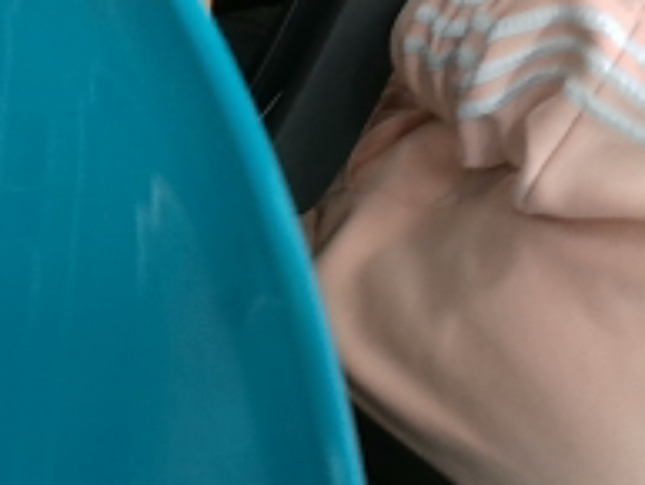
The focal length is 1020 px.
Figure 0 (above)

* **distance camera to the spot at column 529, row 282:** 61.4 cm
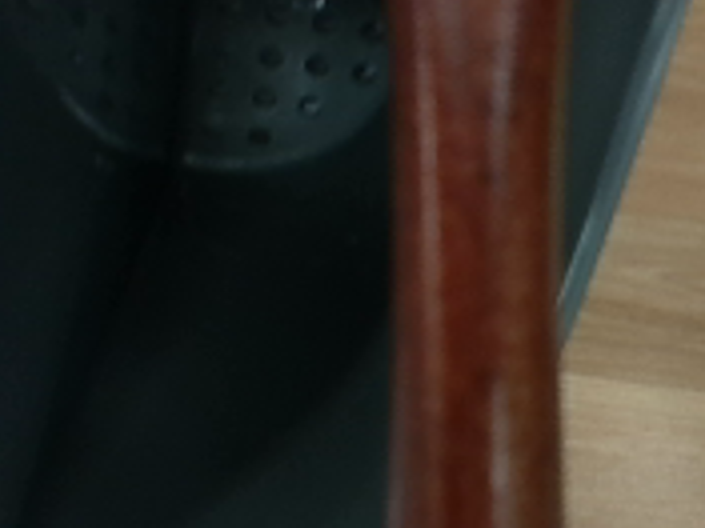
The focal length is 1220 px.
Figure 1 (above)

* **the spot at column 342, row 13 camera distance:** 20.7 cm
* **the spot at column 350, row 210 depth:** 20.2 cm
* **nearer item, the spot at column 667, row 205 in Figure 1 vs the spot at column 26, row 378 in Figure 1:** the spot at column 26, row 378 in Figure 1
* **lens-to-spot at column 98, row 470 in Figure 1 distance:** 16.9 cm
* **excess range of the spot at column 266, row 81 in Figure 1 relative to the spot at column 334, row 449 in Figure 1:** 5.2 cm
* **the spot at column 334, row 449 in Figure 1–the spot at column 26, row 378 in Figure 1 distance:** 4.3 cm
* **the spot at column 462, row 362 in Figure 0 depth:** 64.0 cm
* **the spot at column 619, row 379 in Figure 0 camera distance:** 58.8 cm
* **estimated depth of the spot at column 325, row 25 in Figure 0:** 69.6 cm
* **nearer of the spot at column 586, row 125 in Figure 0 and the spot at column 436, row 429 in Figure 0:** the spot at column 586, row 125 in Figure 0
